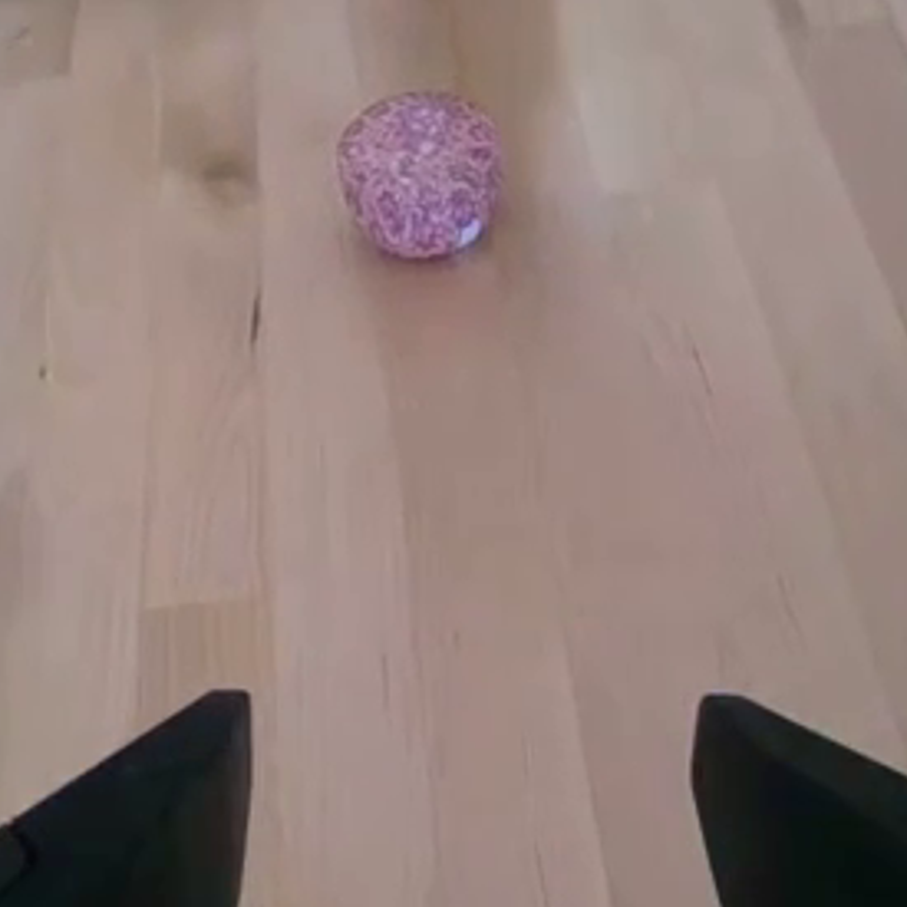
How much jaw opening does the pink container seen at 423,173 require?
roughly 5.9 cm
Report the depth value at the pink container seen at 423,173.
roughly 40.2 cm
